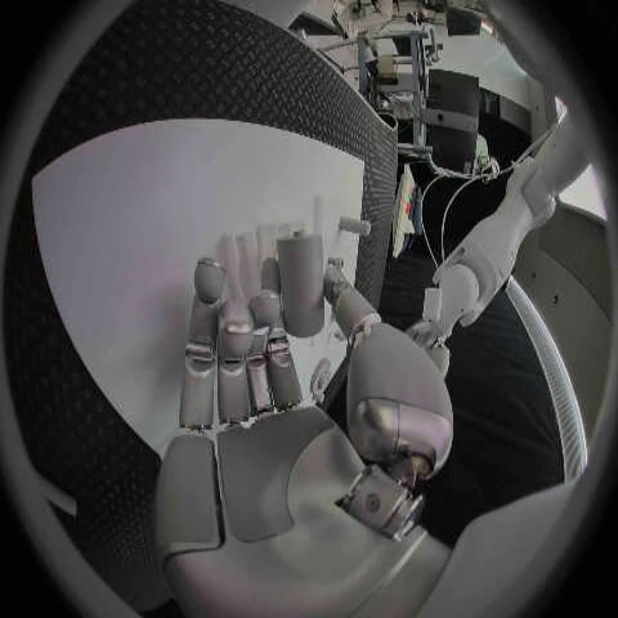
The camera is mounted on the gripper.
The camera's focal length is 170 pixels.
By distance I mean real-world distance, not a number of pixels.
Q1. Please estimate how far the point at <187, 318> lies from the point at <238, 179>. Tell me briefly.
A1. roughly 86 mm

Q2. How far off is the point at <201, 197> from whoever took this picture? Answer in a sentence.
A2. Its depth is about 89 mm.

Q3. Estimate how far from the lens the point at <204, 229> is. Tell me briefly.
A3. Approximately 97 mm.

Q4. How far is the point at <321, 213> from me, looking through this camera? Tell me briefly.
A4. Around 193 mm.

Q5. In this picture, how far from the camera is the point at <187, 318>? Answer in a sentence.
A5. I'd say 103 mm.

